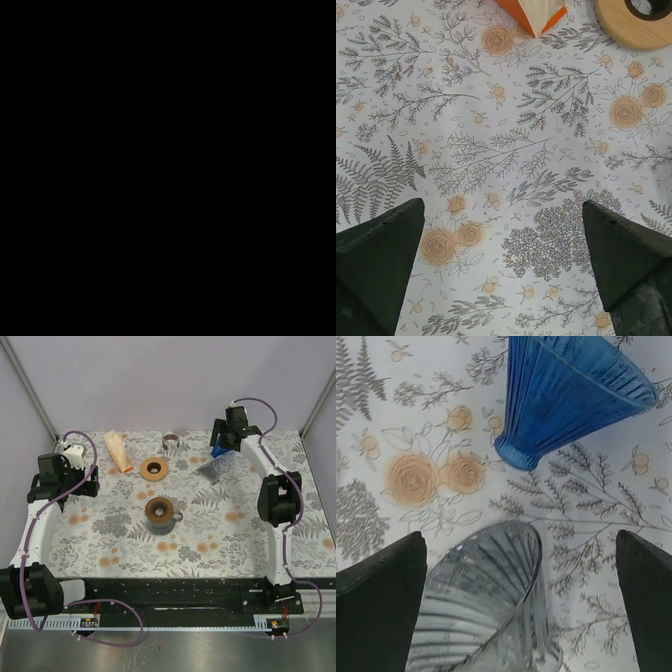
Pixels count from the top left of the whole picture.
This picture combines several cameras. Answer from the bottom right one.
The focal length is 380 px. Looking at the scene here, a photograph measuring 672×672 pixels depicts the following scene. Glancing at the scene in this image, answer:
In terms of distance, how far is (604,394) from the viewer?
18.2 cm

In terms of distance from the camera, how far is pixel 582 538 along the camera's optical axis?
259 millimetres

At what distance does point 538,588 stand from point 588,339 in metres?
0.165

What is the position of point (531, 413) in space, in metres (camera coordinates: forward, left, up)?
(0.203, -0.015, 0.048)

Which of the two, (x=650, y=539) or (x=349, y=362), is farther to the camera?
(x=349, y=362)

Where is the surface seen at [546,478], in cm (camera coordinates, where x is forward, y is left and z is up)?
(26.0, -2.9, 1.7)

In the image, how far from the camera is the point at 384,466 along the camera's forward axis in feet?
0.945

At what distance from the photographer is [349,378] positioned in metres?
0.287

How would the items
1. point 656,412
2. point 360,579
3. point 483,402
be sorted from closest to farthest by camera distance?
point 360,579 < point 656,412 < point 483,402

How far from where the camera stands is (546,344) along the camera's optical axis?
18.2 cm

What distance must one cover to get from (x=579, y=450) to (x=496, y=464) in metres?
0.058

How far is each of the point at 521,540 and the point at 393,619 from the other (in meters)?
0.162

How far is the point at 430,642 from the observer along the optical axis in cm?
29.6

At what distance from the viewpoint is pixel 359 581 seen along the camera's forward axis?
0.097 metres

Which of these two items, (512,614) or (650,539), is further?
(512,614)

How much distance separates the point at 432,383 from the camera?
0.272 meters

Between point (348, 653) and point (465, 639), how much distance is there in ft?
0.700
